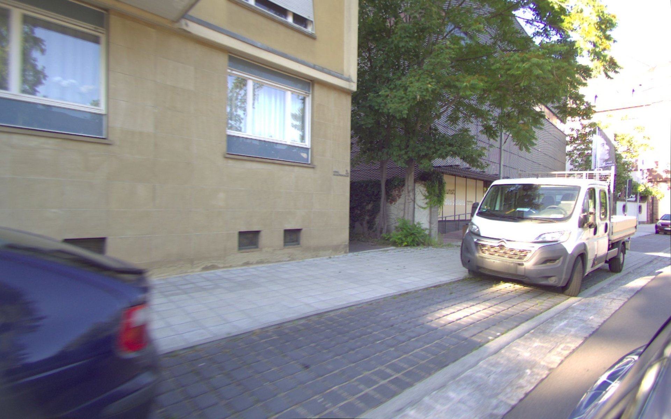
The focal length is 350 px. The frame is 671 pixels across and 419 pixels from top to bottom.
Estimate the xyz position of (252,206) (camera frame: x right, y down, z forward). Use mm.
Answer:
(-1741, 32, 7736)

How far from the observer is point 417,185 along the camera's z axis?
12.6 meters

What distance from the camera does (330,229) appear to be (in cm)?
942

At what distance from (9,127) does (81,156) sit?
906 millimetres

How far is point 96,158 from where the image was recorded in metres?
5.72

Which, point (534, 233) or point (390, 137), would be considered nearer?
point (534, 233)

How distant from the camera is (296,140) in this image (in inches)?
357

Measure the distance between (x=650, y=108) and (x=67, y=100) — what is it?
60.5m

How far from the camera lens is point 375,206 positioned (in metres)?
13.5

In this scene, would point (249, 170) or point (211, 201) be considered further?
point (249, 170)

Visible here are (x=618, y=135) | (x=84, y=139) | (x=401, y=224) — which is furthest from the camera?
(x=618, y=135)

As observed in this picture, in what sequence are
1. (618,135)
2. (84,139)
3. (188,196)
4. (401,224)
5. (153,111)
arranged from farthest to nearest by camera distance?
(618,135) → (401,224) → (188,196) → (153,111) → (84,139)

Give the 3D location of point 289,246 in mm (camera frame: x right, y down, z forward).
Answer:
(-1017, 959, 8457)

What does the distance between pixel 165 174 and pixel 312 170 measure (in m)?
3.61

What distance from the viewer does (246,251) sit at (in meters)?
7.64

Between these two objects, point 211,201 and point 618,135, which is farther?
point 618,135

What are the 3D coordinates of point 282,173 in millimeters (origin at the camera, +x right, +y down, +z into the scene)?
(-1159, -730, 8288)

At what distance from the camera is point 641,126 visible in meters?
37.5

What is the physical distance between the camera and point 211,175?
23.2 ft

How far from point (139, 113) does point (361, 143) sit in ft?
27.1

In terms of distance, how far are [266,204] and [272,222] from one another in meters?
0.45

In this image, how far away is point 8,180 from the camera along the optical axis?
499 centimetres

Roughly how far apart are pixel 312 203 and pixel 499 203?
4.54 metres
